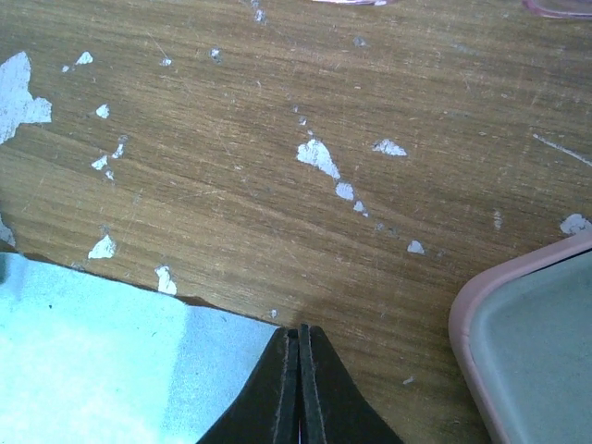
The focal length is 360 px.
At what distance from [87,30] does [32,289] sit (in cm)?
8.3

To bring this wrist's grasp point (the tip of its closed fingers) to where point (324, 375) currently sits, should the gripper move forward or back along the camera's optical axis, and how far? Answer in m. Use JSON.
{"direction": "back", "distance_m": 0.029}

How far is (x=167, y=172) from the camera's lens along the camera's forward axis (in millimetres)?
106

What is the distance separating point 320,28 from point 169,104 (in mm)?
48

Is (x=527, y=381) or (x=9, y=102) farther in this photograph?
(x=9, y=102)

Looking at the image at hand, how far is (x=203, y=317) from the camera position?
103 mm

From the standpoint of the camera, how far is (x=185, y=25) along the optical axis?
0.11 metres

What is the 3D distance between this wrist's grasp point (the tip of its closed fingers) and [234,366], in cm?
2.0

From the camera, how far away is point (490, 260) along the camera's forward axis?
9.0cm

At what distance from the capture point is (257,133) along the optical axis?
101mm

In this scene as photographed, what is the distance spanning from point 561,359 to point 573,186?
0.04 metres

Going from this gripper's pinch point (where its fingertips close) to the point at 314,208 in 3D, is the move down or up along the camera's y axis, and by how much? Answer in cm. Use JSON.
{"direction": "up", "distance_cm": 3.7}

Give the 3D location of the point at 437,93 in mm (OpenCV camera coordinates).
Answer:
(36, -34, 93)

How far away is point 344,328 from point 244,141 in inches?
2.28

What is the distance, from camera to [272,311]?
0.10 m

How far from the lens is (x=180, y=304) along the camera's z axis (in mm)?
104

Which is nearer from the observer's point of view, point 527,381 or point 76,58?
point 527,381

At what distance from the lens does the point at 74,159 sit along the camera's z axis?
0.11 meters

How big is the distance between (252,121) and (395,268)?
5.6 centimetres

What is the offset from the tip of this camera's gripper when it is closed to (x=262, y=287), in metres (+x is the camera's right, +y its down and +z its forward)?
(-0.010, -0.015, 0.004)

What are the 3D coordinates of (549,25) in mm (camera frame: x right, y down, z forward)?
(63, -49, 89)

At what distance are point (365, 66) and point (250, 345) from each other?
82 mm

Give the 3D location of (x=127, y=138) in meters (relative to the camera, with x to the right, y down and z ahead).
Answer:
(-0.051, -0.026, 0.108)

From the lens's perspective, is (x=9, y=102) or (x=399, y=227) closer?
(x=399, y=227)

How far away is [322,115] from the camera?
0.322 ft
